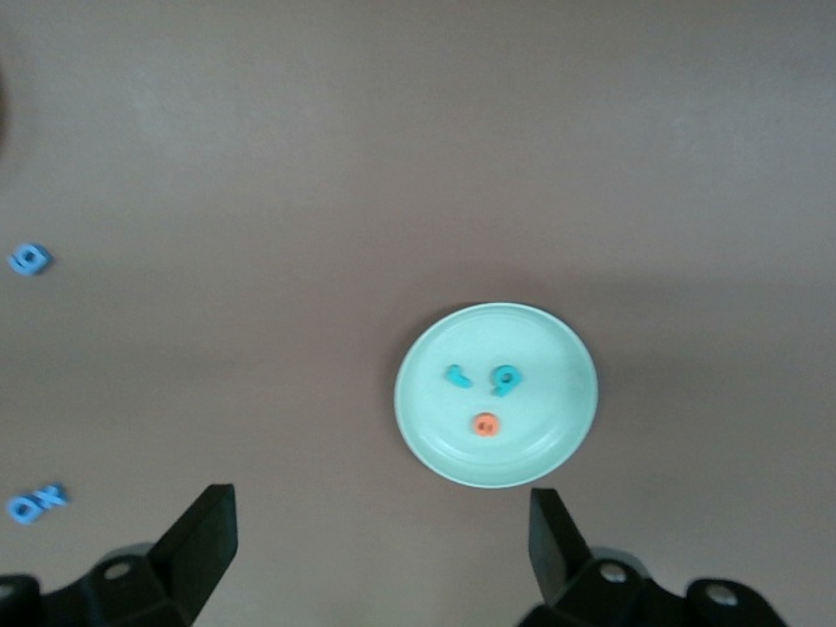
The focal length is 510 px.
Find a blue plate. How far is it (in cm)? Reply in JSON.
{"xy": [498, 382], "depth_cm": 50.8}
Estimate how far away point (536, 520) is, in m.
0.140
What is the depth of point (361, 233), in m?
0.481
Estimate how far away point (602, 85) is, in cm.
44.7
